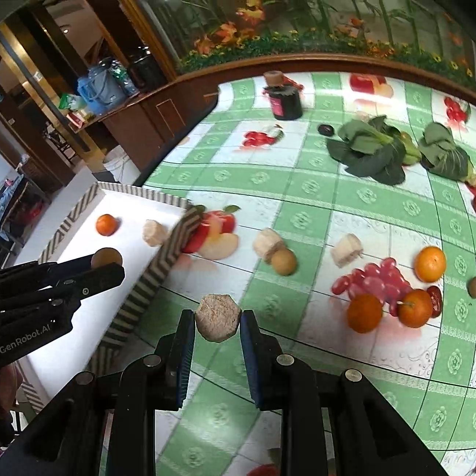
Question: Planning a pinch grasp: is the tan round fruit @ <283, 261> narrower than the 0.01 metres finger gap? Reply YES or NO.
Answer: NO.

Question: need distance the tan round fruit @ <283, 261> to the tan cut chunk @ <218, 313>
Answer in m. A rough figure will do.
Answer: Approximately 0.09 metres.

Question: Pick the nearer of the tan round fruit @ <283, 261> and the tan cut chunk @ <218, 313>.
Answer: The tan cut chunk.

